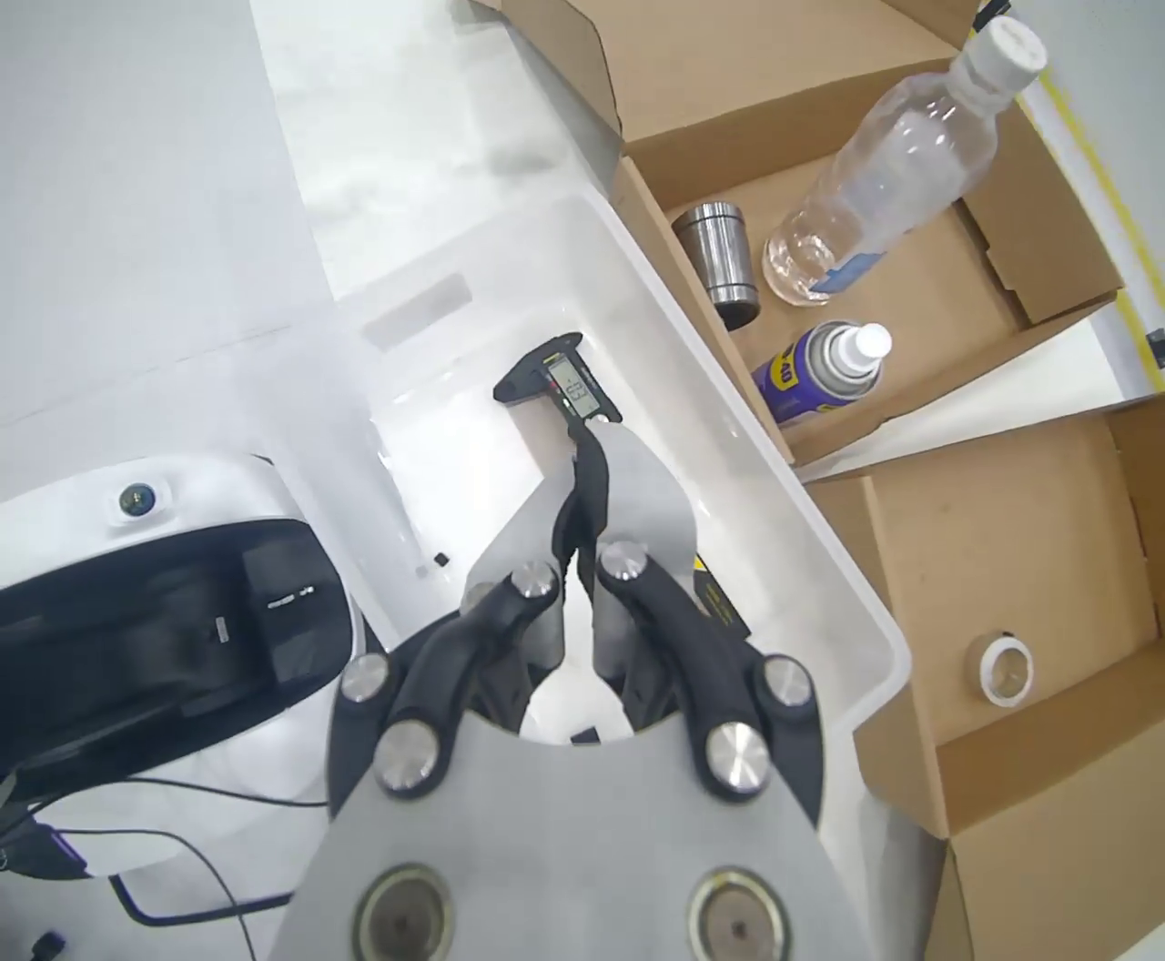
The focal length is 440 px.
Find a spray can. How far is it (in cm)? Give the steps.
Position in the image: (831, 369)
Edge pixels: (808, 331), (846, 404)
Size in the image = √((846 − 808)² + (404 − 331)²) = 82 px
Real size ≈ 4.2 cm
Distance from the camera = focal length × real size / size in the image = 440 × 4.2 / 82 = 22.5 cm
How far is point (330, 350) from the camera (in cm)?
21.4
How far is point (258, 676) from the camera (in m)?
0.661
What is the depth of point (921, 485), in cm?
31.2
